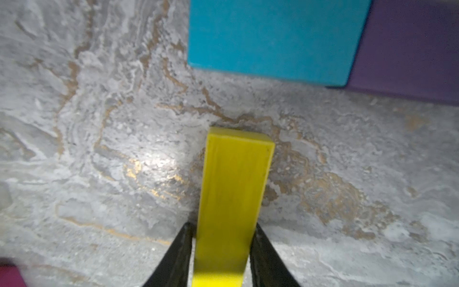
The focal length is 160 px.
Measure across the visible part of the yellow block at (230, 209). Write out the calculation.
Physical size ≈ 2.9 cm
Endpoints: (199, 206), (258, 213)
Size in the image = √((258 − 199)² + (213 − 206)²) = 59 px
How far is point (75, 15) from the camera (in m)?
0.068
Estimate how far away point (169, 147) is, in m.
0.084
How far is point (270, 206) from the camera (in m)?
0.095
